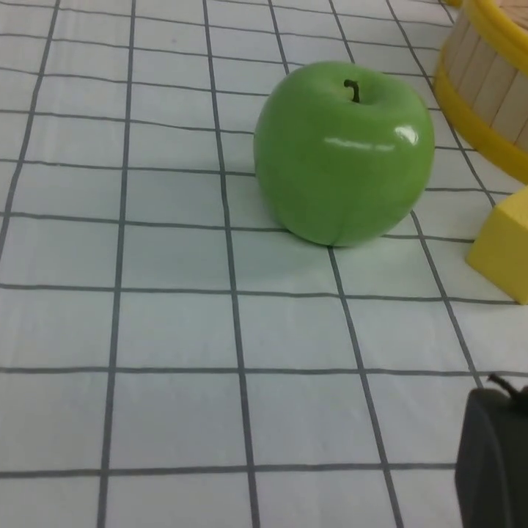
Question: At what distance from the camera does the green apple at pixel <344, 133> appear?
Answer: Approximately 26.0cm.

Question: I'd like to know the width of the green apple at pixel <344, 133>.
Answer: About 7.7cm.

